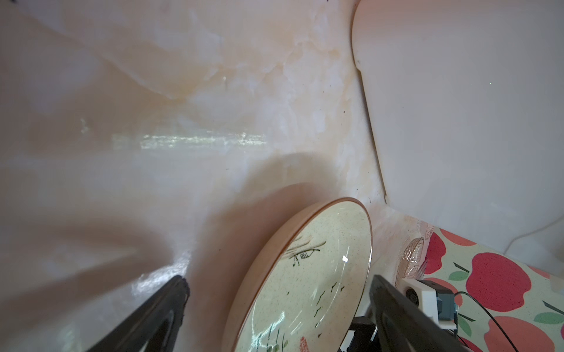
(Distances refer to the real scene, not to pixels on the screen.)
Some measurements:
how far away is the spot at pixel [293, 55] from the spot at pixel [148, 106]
The spot at pixel [148, 106] and the spot at pixel [293, 55] sit about 9.3 cm from each other.
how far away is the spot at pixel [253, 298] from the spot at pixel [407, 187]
The spot at pixel [407, 187] and the spot at pixel [253, 298] sit about 23.0 cm from each other.
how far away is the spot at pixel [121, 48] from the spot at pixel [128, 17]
The spot at pixel [128, 17] and the spot at pixel [121, 48] sit about 1.1 cm from each other.
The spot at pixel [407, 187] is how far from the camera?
The distance from the camera to the spot at pixel [407, 187] comes out to 24.5 cm.
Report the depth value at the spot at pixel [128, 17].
The z-distance from the camera to the spot at pixel [128, 17] is 7.5 cm.
